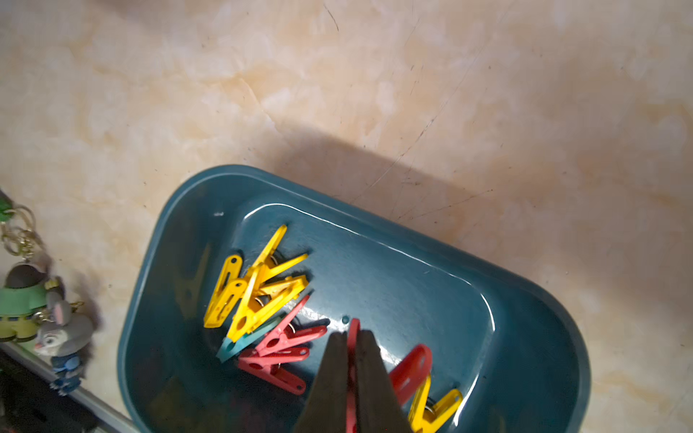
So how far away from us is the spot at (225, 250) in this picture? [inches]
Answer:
7.8 in
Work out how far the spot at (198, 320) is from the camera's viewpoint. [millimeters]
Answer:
196 mm
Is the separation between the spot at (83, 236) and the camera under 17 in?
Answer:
Yes
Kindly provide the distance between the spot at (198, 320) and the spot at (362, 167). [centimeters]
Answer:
17.5 cm
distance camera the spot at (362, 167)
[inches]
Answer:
7.7 in
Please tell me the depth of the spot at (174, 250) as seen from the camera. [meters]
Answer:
0.157 m
